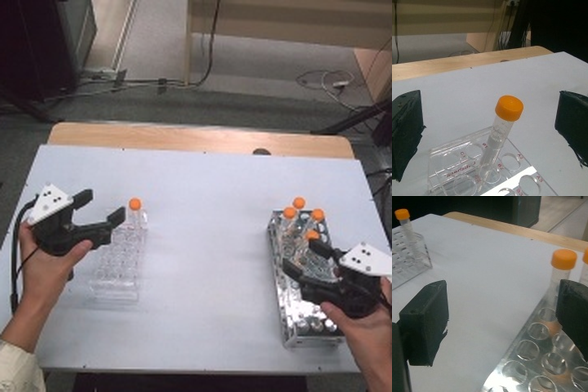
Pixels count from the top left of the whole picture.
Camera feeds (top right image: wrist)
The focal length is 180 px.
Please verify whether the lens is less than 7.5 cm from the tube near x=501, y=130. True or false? False
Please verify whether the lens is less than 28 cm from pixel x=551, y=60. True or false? False
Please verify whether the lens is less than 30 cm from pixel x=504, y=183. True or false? True
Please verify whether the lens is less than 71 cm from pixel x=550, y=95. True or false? True
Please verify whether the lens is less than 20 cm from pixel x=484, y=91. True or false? False
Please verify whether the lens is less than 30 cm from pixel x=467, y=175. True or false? True
